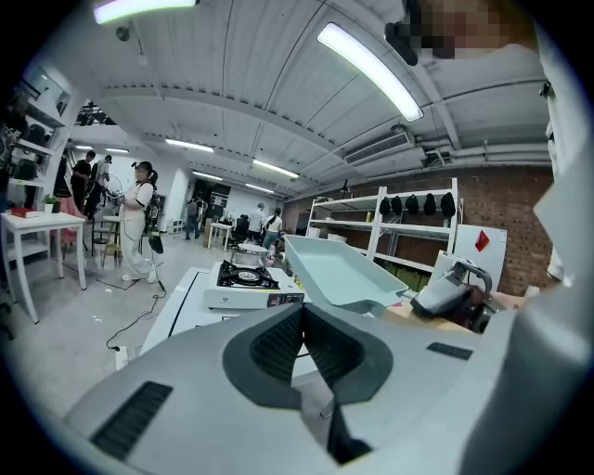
Which one's further back, the spot at (x=195, y=142) or the spot at (x=178, y=159)? Answer: The spot at (x=178, y=159).
Straight-line distance, the spot at (x=316, y=212) to the spot at (x=392, y=228)? Answer: 2.45 m.
Could you work out the distance between the spot at (x=219, y=120) and the spot at (x=369, y=176)? Answer: 3.40 m.
Which one is deeper in the image, the spot at (x=316, y=212) or the spot at (x=285, y=292)? Answer: The spot at (x=316, y=212).
How far into the scene is the spot at (x=392, y=228), counting from the camera? Answer: 1.81 m.
Range to the spot at (x=219, y=120)? Answer: 2.15 m.
Calculate the distance from the spot at (x=195, y=142) to the spot at (x=178, y=159). Answer: 1.60 m.
